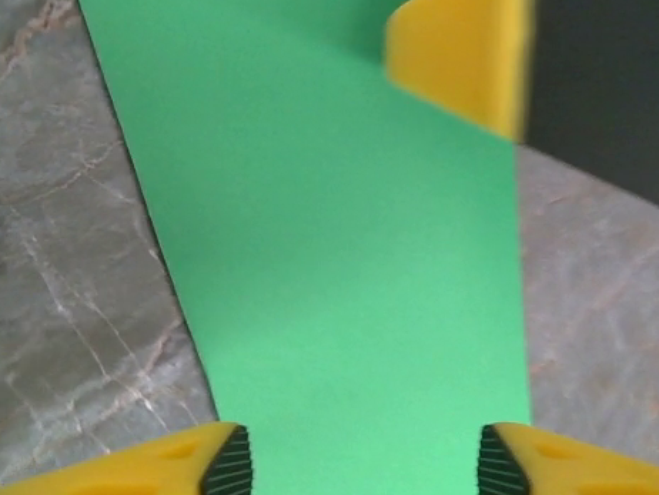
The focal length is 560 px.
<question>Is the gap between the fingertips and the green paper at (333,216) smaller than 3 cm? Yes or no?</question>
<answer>No</answer>
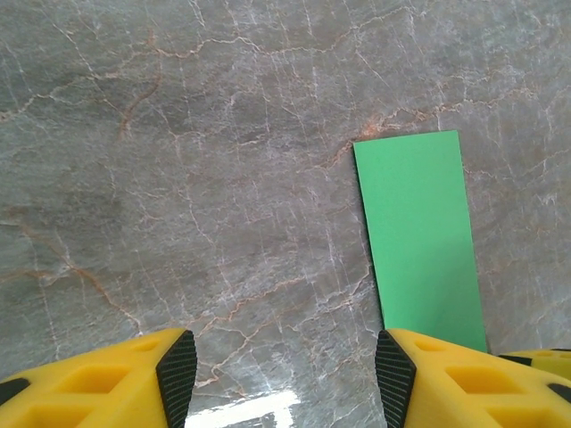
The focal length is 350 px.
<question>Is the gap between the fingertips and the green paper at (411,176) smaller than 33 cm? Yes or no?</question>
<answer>Yes</answer>
